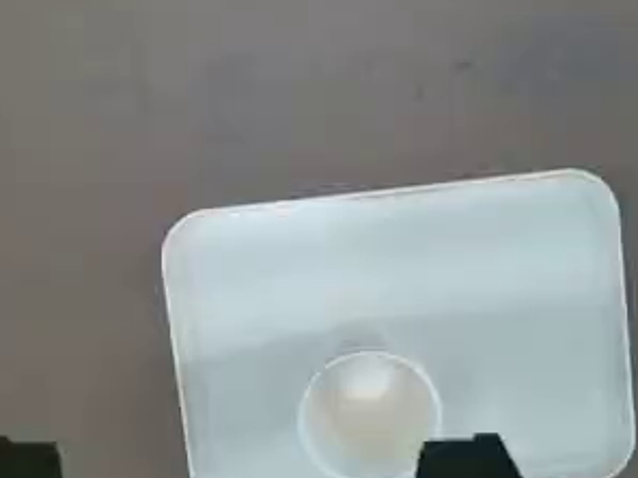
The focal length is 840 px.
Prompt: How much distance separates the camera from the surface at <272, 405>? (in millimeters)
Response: 579 millimeters

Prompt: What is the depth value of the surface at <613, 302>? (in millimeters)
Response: 567 millimeters

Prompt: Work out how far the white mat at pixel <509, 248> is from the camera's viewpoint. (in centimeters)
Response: 56.3 centimeters

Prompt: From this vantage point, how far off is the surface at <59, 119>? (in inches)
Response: 21.7 inches

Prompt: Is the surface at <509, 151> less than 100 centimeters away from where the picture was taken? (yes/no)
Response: Yes

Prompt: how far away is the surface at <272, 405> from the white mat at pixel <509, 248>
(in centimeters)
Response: 19.3 centimeters

